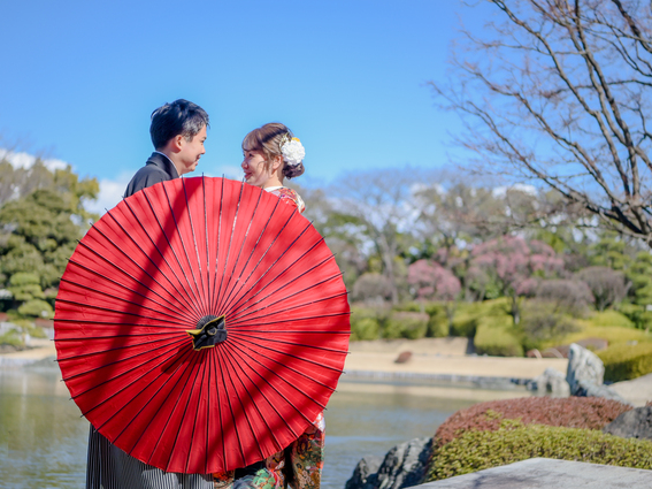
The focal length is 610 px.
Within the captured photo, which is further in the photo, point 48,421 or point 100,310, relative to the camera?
point 48,421

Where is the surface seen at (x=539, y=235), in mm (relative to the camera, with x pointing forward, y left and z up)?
(28247, -9874, 425)

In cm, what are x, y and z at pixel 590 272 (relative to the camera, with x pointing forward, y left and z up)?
(2428, -1049, -109)

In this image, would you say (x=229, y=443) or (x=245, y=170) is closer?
(x=229, y=443)

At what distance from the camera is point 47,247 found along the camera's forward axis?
22502 mm

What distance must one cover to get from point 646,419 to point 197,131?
357 centimetres

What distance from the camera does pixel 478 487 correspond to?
2285 millimetres

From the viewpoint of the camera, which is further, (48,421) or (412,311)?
(412,311)

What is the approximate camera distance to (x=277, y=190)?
212 centimetres

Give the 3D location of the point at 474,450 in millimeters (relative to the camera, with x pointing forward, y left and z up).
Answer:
(3651, -885, -1229)

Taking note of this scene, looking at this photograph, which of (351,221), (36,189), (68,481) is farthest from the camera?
(351,221)

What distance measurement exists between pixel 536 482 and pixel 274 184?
1.54 meters

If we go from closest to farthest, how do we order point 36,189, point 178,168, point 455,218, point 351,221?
point 178,168
point 455,218
point 36,189
point 351,221

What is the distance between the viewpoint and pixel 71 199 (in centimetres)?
2750

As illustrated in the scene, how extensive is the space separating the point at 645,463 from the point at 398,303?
24.2 metres

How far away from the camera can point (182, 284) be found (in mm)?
1731

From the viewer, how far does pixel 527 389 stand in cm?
1554

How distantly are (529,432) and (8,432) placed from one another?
561cm

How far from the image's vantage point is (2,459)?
5.37 metres

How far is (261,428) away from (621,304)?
86.2 feet

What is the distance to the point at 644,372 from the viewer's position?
1476 centimetres

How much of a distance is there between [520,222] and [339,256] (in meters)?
24.0

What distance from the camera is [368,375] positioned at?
62.5 ft
